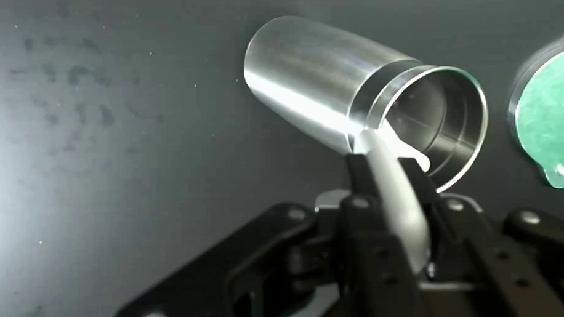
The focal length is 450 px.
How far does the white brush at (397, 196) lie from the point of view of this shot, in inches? 5.3 inches
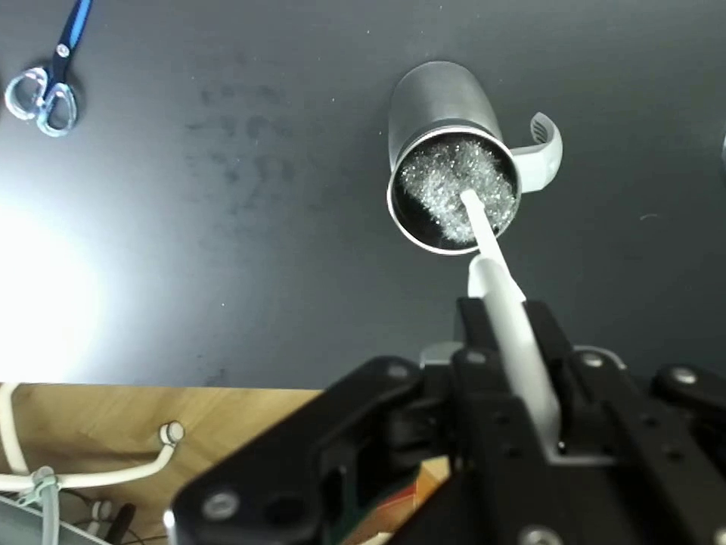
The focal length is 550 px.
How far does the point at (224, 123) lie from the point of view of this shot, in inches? 22.7 inches
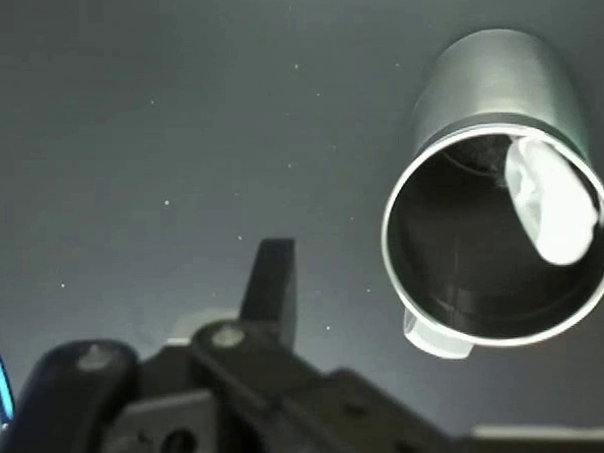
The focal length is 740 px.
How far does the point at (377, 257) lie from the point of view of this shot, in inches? 21.0 inches
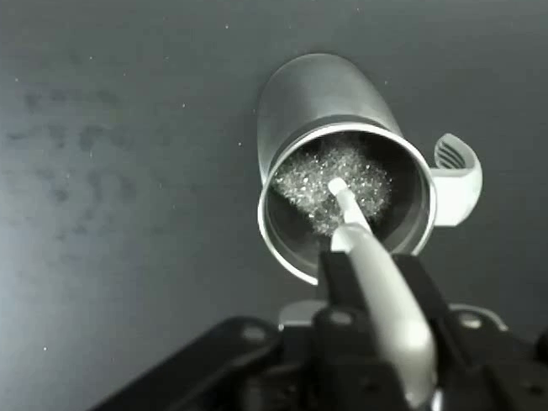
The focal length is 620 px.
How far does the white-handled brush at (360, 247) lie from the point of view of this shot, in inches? 6.5 inches
